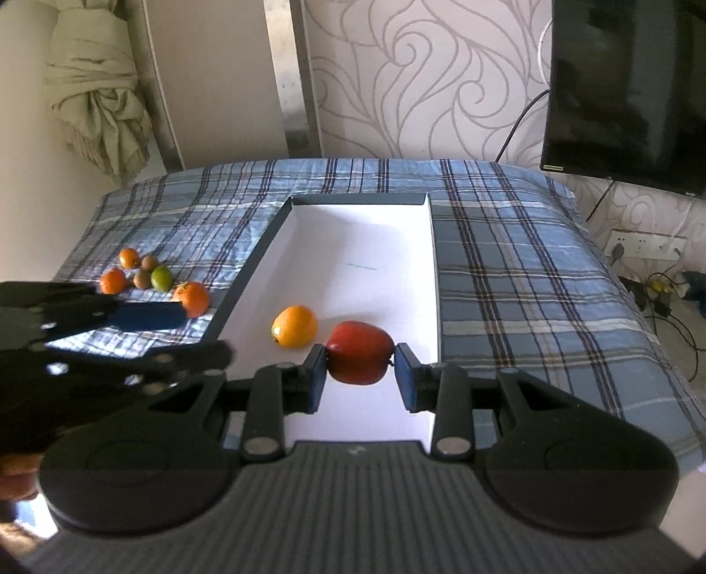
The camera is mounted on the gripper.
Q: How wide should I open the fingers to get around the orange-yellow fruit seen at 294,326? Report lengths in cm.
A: 3.6 centimetres.
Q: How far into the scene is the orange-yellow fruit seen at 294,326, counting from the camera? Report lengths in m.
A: 0.249 metres.
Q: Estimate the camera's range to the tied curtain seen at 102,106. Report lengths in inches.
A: 19.1 inches.
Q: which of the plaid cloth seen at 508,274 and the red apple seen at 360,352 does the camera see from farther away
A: The plaid cloth.
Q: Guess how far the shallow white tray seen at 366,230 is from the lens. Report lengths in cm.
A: 39.0 centimetres.
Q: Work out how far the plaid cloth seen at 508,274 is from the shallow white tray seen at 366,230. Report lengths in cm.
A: 17.1 centimetres.
